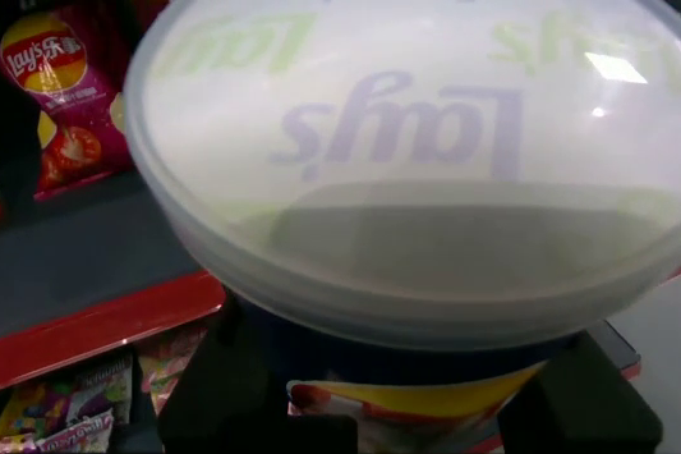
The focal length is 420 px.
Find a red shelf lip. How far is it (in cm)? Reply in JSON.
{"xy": [46, 347], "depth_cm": 32.6}
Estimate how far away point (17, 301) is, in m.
0.34
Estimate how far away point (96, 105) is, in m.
0.41
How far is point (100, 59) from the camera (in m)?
0.42
